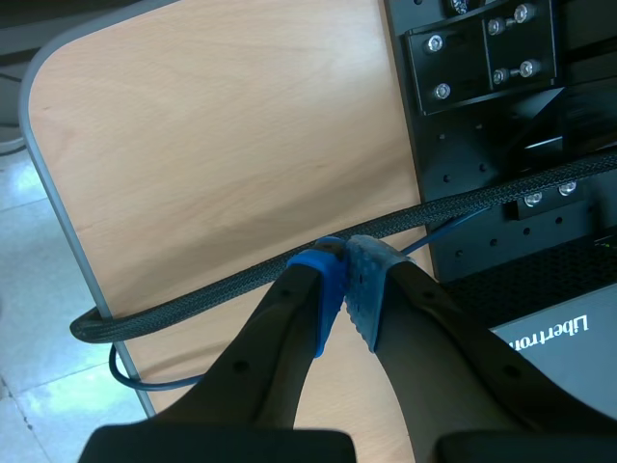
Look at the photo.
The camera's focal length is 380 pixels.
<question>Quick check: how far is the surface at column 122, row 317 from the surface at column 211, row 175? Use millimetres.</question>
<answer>112 mm</answer>
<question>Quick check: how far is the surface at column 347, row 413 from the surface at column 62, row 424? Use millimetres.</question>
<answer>1111 mm</answer>
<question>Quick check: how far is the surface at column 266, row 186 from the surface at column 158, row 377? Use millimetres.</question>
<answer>161 mm</answer>
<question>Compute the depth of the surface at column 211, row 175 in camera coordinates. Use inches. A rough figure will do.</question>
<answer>10 in</answer>
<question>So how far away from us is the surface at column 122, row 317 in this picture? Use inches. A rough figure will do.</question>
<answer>10 in</answer>
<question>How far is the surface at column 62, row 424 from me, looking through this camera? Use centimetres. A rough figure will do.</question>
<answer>106 cm</answer>
